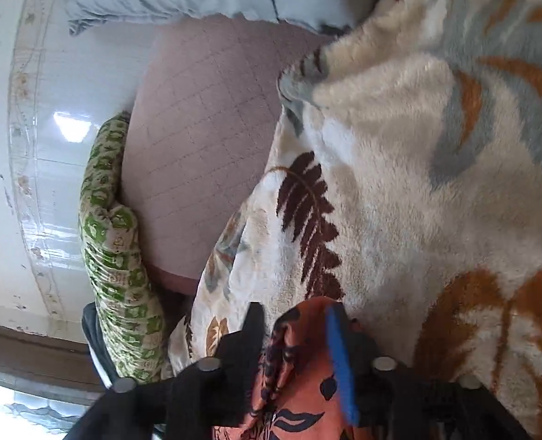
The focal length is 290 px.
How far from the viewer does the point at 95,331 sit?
0.643m

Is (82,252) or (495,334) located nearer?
(495,334)

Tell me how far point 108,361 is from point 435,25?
2.814ft

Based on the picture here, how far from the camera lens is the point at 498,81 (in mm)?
84

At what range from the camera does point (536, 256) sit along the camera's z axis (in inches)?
3.03

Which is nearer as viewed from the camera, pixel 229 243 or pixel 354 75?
pixel 354 75

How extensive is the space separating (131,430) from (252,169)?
0.323 m

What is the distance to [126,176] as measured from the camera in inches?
16.28

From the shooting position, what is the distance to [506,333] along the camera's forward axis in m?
0.084

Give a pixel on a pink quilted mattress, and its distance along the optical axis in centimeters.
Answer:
(200, 139), 32.9 centimeters

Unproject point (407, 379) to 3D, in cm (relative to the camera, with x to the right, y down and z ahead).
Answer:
(3.8, 4.5, 6.4)

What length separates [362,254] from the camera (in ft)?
0.573

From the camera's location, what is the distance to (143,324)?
0.467m

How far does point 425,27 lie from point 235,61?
0.654 feet

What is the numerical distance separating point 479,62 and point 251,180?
11.76 inches

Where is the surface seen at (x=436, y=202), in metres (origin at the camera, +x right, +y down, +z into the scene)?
(0.082, -0.010, 0.126)

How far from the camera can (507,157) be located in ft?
0.306

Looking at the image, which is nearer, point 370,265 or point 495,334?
point 495,334
